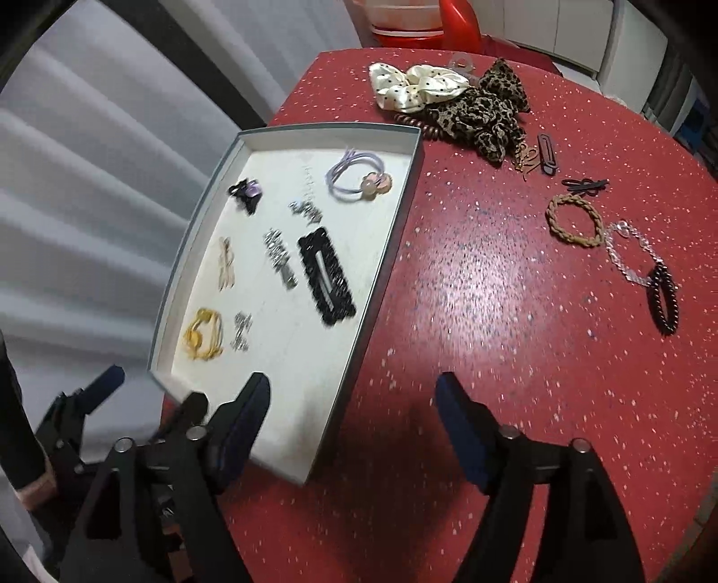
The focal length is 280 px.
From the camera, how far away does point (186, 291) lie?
0.264 metres

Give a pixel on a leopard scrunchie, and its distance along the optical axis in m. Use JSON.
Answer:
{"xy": [489, 112], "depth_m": 0.177}

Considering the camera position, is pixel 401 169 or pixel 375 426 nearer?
pixel 375 426

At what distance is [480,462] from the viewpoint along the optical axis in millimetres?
68

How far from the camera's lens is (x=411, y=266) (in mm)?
206

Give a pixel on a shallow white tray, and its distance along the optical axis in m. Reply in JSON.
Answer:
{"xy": [395, 234], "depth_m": 0.190}

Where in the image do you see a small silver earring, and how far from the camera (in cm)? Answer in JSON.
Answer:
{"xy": [242, 332], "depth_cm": 23.7}

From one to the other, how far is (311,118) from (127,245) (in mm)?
328

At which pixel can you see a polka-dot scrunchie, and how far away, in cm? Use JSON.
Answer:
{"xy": [417, 84], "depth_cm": 20.3}

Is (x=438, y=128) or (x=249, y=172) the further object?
(x=249, y=172)

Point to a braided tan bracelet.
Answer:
(574, 220)

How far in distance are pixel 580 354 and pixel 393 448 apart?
0.162 meters

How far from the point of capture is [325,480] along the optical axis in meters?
0.194

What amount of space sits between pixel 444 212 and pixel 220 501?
361 mm

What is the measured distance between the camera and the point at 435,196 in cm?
21.1

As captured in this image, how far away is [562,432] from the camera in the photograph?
14.7cm

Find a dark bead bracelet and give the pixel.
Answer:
(663,301)

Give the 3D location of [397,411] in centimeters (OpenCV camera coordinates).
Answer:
(3.4, 7.7, 19.0)

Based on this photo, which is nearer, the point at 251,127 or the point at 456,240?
the point at 456,240

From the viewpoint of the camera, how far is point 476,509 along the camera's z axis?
15.4 centimetres

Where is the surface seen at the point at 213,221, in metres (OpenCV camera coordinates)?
(-0.153, -0.094, 0.271)

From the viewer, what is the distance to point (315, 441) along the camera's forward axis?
20.0 cm

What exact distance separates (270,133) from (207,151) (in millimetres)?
232
